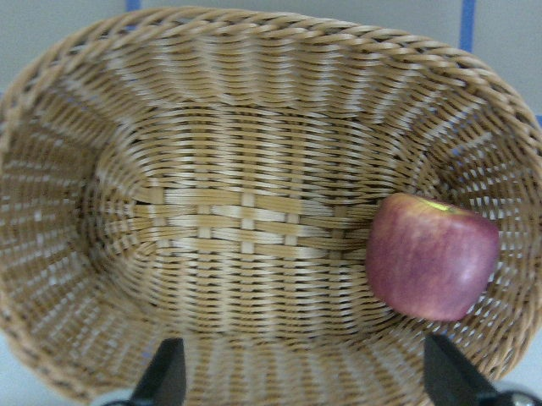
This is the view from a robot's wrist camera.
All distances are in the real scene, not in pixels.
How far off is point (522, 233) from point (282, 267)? 6.3 in
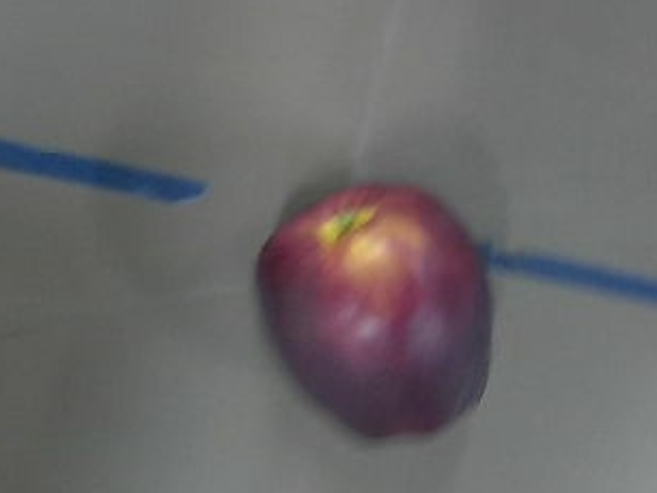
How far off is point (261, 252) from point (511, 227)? 4.1 in
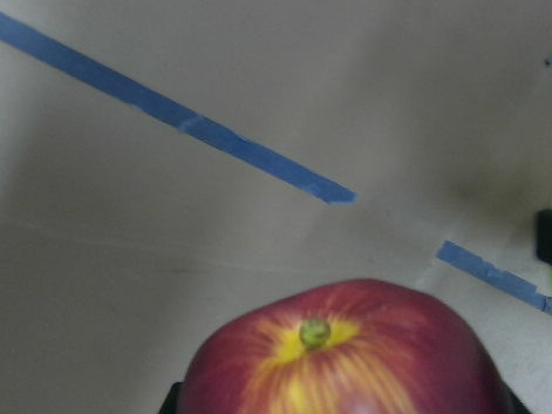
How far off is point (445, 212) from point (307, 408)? 6.6 in
